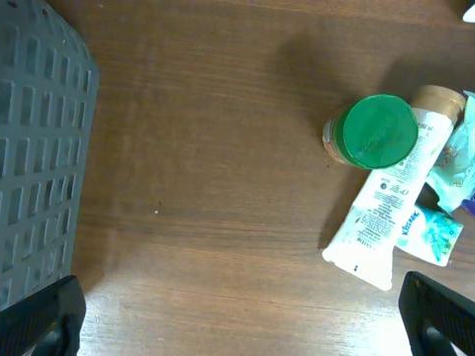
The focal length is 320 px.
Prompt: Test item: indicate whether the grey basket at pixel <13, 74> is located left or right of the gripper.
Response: Left

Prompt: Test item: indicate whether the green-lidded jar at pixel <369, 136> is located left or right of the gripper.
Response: Right

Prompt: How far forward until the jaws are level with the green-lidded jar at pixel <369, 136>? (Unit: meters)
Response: 0.195m

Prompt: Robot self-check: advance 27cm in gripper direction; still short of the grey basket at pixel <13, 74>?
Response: No

